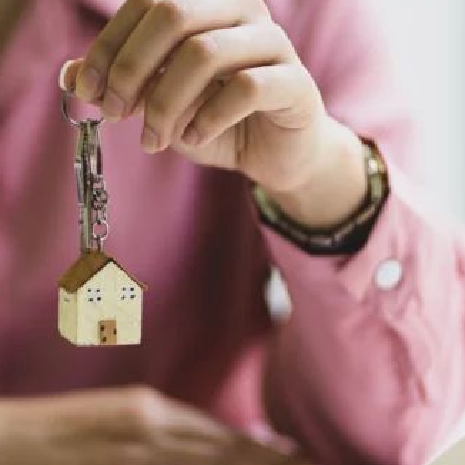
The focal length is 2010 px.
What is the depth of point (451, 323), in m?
0.872
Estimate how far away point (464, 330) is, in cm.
88.6
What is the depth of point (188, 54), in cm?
71.9
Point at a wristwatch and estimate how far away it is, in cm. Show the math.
Position in the image: (344, 230)
Endpoints: (281, 234), (388, 190)
Apparent span = sqrt((388 - 281)^2 + (234 - 190)^2) = 116 px
True span: about 4.8 cm
Depth = focal length * true span / apparent span = 2010 * 4.8 / 116 = 83.2 cm
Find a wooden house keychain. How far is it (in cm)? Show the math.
Position in the image: (94, 270)
Endpoints: (72, 90), (103, 344)
Apparent span = sqrt((103 - 72)^2 + (344 - 90)^2) = 256 px
True span: about 9.4 cm
Depth = focal length * true span / apparent span = 2010 * 9.4 / 256 = 73.8 cm
